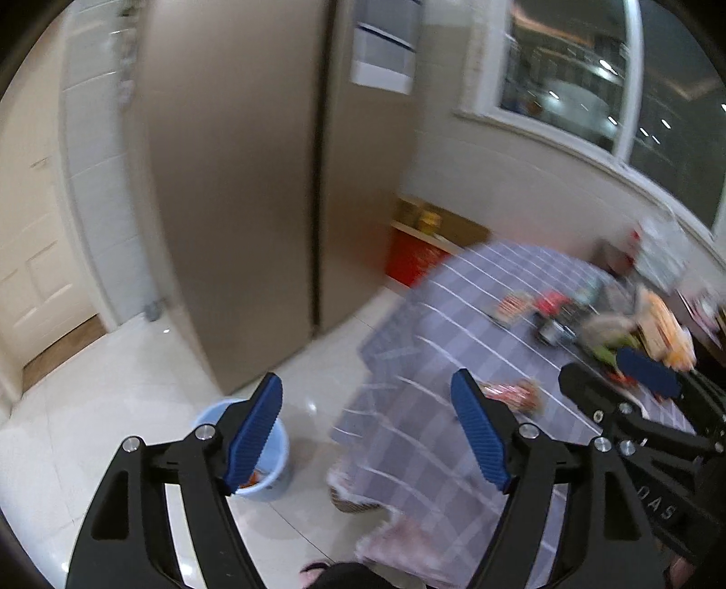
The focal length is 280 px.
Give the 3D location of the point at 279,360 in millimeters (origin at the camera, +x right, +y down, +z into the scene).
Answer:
(-306, 238, 969)

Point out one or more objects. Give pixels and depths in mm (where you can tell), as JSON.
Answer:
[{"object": "white floor tiles", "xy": [68, 444]}, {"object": "pale blue bin", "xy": [268, 454]}, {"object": "tall beige fridge", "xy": [236, 181], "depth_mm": 537}]

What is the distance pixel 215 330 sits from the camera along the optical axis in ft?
2.24

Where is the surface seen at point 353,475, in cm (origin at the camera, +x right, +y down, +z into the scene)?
(-0.8, 14.7, 19.3)

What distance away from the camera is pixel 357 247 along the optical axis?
1.03m

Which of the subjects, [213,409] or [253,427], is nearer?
[253,427]

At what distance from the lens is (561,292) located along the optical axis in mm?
318

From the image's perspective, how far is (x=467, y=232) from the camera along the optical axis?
131.5cm

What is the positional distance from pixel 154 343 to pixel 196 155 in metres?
0.95

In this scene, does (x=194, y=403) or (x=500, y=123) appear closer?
(x=194, y=403)

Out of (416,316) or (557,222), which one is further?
(557,222)

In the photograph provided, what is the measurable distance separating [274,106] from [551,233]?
117.8 cm

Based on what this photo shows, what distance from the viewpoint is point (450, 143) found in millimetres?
1173

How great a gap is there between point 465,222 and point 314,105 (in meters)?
0.97

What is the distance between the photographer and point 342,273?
1.02 meters

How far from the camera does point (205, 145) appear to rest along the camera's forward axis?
1.426 ft

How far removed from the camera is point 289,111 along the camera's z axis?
53.1 centimetres

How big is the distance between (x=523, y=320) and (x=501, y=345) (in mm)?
58
